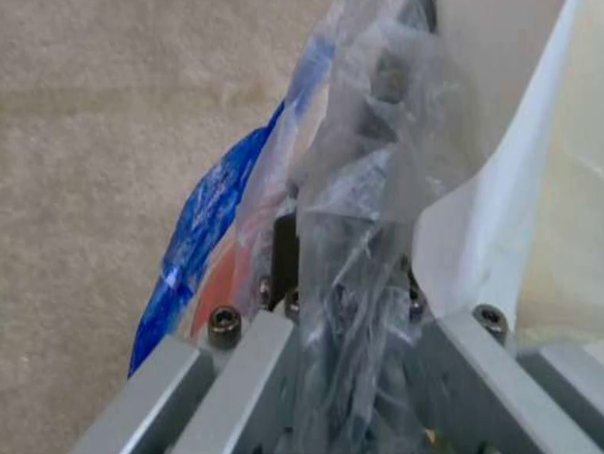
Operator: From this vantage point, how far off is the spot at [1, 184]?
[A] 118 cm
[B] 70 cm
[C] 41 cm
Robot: [C] 41 cm
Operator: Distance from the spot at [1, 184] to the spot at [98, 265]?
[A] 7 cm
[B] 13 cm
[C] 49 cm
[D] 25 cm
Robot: [B] 13 cm
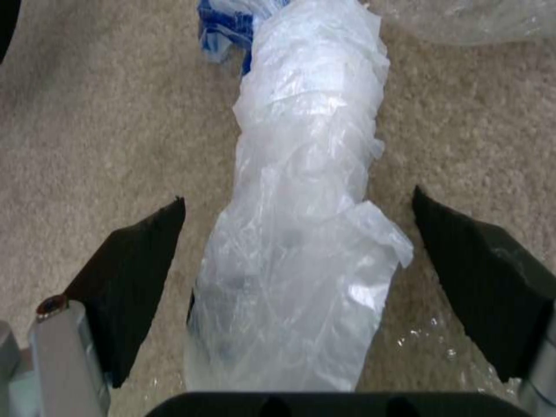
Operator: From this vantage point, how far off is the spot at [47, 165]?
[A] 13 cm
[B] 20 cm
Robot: [B] 20 cm
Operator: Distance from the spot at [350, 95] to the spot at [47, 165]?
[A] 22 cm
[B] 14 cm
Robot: [A] 22 cm
